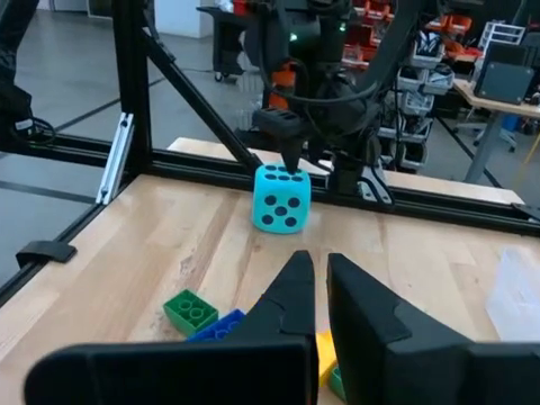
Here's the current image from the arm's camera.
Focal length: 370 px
The die at (281,201) appears at a camera distance of 51.1 cm.
Looking through the camera, point (45,136) is about 68.5 cm away.
The straight-line distance between point (45,136) and the die at (281,201) is 47.7 cm.
